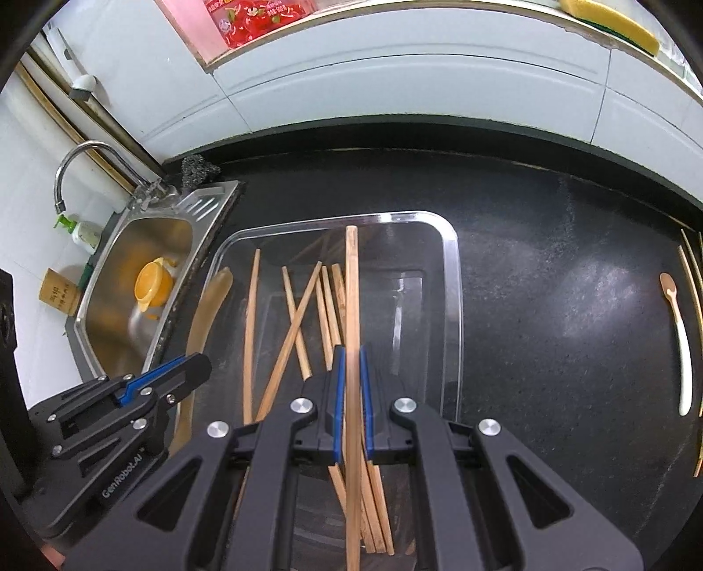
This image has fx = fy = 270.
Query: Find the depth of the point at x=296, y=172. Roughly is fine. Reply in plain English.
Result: The point at x=296, y=172 lies at roughly 33 centimeters from the camera.
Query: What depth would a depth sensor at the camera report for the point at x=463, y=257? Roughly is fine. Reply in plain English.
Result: The point at x=463, y=257 sits 21 centimeters from the camera.
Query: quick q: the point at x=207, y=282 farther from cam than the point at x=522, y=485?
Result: Yes.
